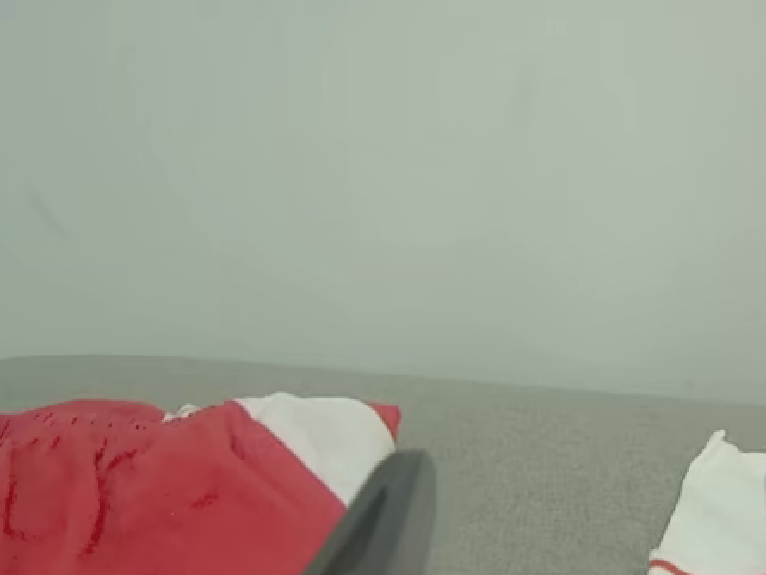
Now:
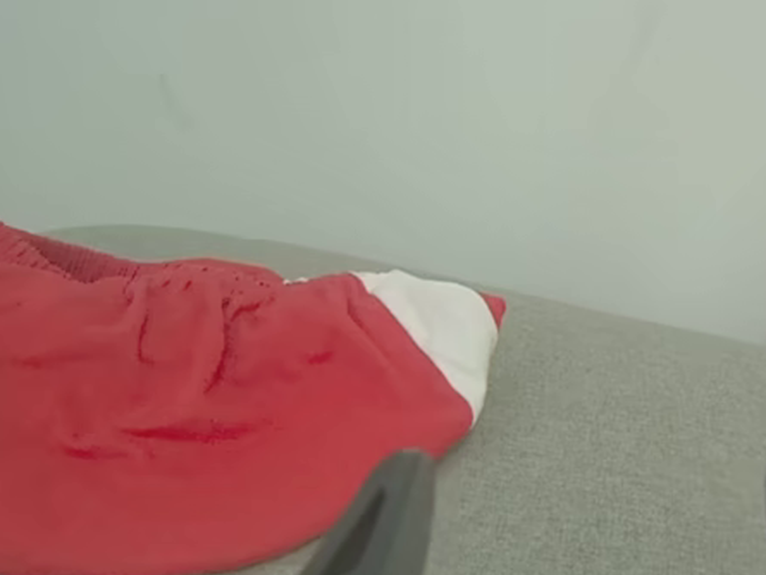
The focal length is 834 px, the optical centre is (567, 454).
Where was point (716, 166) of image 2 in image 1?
[609, 221]
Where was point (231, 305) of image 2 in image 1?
[105, 457]
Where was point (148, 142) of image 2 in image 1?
[28, 262]
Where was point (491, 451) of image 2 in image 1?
hidden
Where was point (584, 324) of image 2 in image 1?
[490, 408]
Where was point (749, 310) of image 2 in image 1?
[662, 357]
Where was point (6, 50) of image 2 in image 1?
out of view
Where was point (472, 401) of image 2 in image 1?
hidden
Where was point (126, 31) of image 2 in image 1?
out of view
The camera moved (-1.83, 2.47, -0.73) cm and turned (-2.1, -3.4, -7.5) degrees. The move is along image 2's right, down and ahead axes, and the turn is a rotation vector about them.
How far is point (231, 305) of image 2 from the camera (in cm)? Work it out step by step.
Match in image 1: (105, 457)
Lens distortion: small
Without the rotation = (105, 457) rotated by (2.1, 3.4, 7.5) degrees = (172, 371)
Disparity in y = 371 - 305 = 66 px
Pixels from centre = 371 - 454 = -83 px
Depth = (focal length * move down - pixels from centre * move ahead) / disparity = (834 * 2.47 - (-83) * (-0.73)) / 66 = (2059.98 - 60.59) / 66 = 1999.39 / 66 = 30.3 cm
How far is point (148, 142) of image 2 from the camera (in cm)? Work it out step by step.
Match in image 1: (28, 262)
Lens distortion: too large to triangulate
Depth: about 60.3 cm
